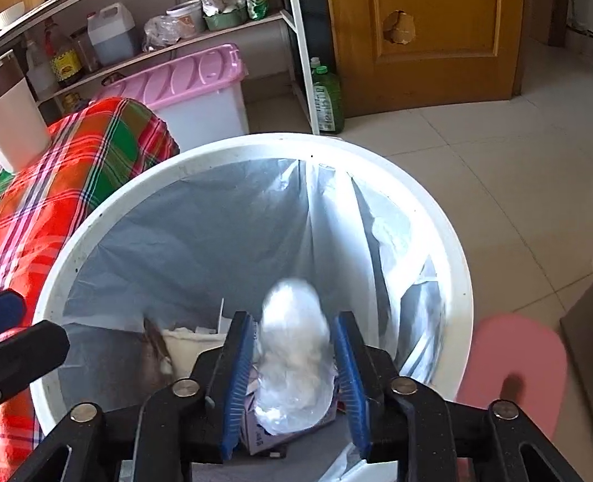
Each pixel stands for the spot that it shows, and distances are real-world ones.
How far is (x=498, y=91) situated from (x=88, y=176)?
4.701 ft

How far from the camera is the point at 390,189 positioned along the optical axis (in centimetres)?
19.0

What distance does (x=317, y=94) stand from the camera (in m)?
0.976

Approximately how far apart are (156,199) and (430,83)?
116.2 cm

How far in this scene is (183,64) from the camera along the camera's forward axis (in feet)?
3.143

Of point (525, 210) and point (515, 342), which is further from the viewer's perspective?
point (525, 210)

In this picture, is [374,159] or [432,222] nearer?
[432,222]

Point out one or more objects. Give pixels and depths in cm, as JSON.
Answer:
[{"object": "blurred white wad", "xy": [295, 337], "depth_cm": 10.6}]

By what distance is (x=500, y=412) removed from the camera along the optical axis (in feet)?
0.207

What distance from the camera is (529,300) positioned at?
25.17 inches

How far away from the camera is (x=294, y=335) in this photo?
0.106 meters

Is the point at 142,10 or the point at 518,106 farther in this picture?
the point at 518,106

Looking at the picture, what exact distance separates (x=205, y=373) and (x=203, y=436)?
0.075 feet

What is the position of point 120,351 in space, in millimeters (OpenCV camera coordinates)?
(-122, 77, 206)

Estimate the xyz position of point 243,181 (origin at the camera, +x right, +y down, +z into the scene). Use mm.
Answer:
(-38, -43, 245)

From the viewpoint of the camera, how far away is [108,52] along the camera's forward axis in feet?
3.080

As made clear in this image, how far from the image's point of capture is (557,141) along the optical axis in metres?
0.974

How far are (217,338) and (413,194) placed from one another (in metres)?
0.137
